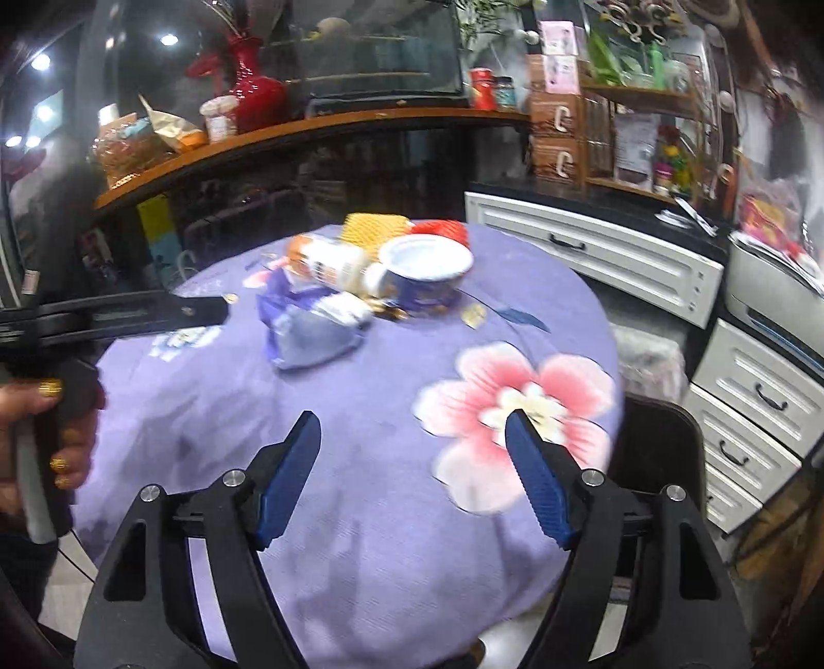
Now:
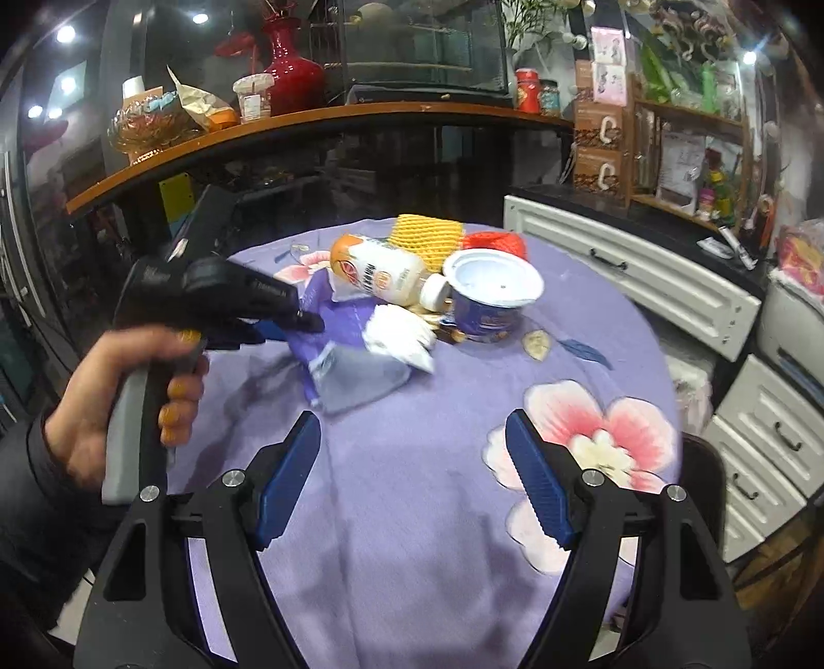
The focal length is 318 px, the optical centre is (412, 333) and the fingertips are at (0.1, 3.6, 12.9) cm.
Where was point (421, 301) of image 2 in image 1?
[365, 287]
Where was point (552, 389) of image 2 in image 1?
[484, 350]
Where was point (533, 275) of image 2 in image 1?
[462, 252]
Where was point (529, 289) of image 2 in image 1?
[457, 264]
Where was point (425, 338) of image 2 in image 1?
[365, 315]
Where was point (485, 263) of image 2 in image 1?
[419, 246]
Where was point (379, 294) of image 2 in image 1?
[330, 285]
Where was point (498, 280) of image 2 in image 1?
[430, 260]
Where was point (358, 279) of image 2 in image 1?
[311, 275]
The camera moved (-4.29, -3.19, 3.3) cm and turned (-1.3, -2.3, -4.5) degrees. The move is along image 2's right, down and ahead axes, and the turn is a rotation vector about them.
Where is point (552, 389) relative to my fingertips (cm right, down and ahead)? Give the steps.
Match in image 1: (484, 350)
Lens distortion: too large to triangulate
Depth by eye ≈ 24.3 cm
Right of the camera ≈ 11.6 cm
Down from the camera ≈ 4.7 cm
From the fingertips = (right, down, depth) - fingertips = (11.6, 4.7, 24.3) - (0.1, 3.6, 12.9) = (11.5, 1.1, 11.4) cm
Would the fingertips close on that exact spot? no
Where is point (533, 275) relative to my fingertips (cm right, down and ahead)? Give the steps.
Match in image 1: (462, 252)
Lens distortion: too large to triangulate
Depth by eye ≈ 29.0 cm
Right of the camera ≈ 11.7 cm
Down from the camera ≈ -5.6 cm
From the fingertips = (right, down, depth) - fingertips = (11.7, -5.6, 29.0) - (0.1, 3.6, 12.9) = (11.6, -9.2, 16.1) cm
Would the fingertips close on that exact spot? no
